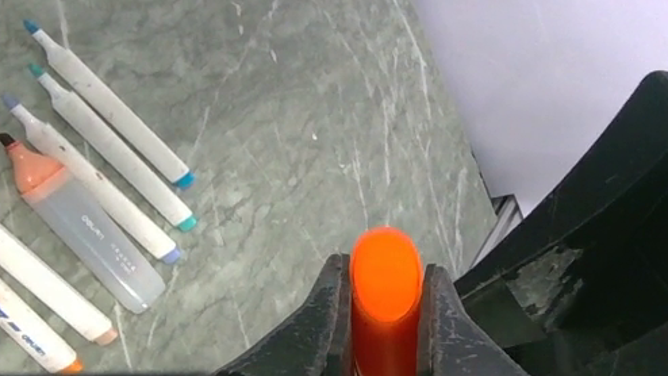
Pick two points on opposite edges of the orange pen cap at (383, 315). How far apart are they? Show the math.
True size ≈ 1.2 cm
Opposite edges: (352, 315), (418, 315)
Size in the image = 418 − 352 = 66 px
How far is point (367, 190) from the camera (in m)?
0.500
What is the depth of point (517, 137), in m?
0.735
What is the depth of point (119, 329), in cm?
29.3
